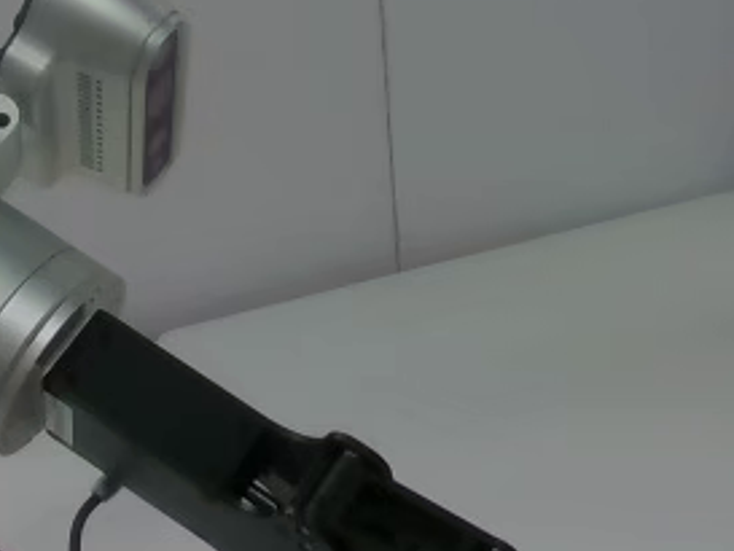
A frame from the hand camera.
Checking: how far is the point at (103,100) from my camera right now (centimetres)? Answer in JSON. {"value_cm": 51.6}
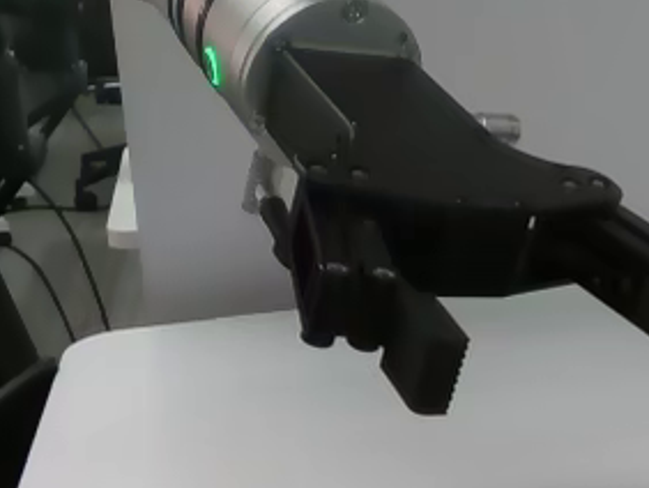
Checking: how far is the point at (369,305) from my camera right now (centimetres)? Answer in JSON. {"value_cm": 35.0}
